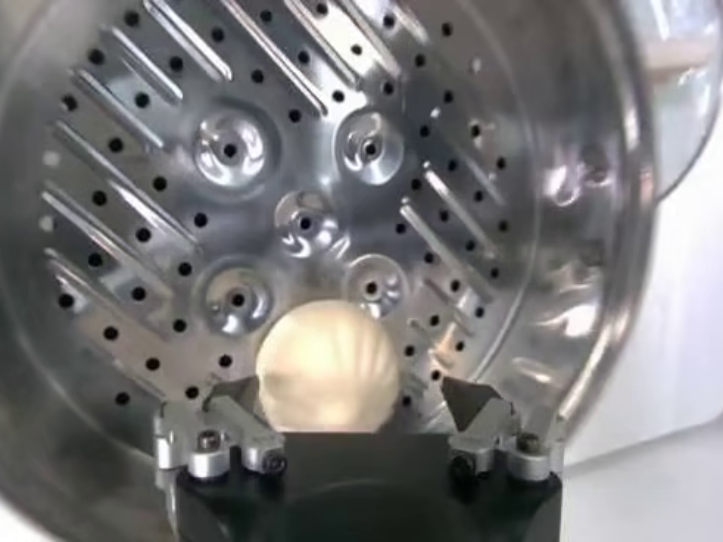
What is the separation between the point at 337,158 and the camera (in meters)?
0.264

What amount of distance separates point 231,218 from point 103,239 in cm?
6.3

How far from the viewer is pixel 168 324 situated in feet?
0.843

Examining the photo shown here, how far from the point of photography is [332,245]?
0.886ft

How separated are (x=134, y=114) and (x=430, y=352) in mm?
208

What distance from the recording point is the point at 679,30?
46.4 cm

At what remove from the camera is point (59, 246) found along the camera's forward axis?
0.702 feet

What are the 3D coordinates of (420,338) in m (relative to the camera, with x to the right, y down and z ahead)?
(0.035, 0.040, 0.293)

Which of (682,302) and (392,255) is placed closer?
(392,255)

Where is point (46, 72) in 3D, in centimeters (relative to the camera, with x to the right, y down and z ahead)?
(-13.6, -8.5, 19.7)

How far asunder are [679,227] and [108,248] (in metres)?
0.577

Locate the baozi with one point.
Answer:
(327, 368)

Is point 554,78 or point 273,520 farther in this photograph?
point 554,78

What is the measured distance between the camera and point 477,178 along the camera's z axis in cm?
28.6

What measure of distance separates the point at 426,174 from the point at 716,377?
561 millimetres

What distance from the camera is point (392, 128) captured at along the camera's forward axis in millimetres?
271

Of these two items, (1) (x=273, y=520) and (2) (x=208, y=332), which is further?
(2) (x=208, y=332)

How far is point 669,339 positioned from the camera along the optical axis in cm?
58.1
